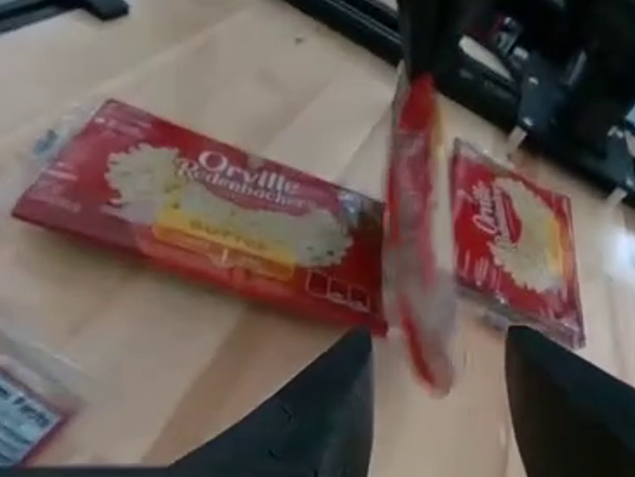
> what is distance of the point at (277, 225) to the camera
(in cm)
Its depth is about 27.9 centimeters.
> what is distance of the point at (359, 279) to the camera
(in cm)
Its depth is about 27.5 centimeters.
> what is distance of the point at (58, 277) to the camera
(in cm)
Its depth is about 23.8 centimeters.
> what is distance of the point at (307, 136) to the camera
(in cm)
Its depth is about 37.6 centimeters.
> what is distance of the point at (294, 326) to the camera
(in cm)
Its depth is about 26.2 centimeters.
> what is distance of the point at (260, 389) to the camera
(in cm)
Its depth is about 23.3 centimeters.
